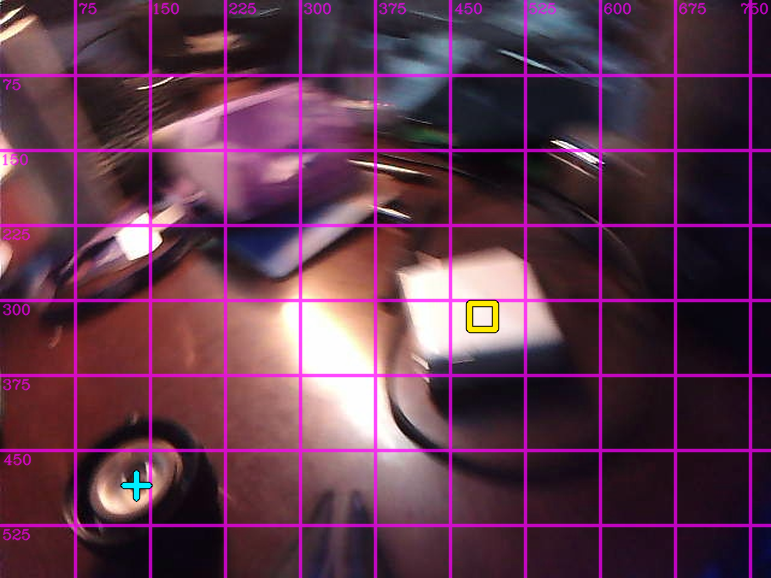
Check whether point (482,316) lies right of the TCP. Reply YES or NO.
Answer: YES
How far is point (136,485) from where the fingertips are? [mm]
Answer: 199
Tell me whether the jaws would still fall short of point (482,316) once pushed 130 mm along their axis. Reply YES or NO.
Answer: YES
